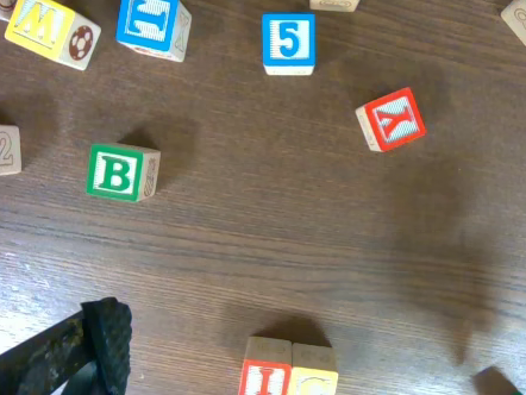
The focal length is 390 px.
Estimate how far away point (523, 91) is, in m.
0.262
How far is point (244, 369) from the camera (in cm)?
23.9
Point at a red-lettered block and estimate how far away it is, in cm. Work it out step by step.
Pixel: (389, 119)
Edge pixels: (381, 97), (400, 145)
Size in pixels = sqrt((400 - 381)^2 + (145 - 97)^2) = 52 px
True size ≈ 3.0 cm
Depth = focal length * true size / size in pixels = 390 * 3.0 / 52 = 22.5 cm
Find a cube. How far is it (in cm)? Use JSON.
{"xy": [155, 16], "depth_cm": 21.3}
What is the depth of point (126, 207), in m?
0.253
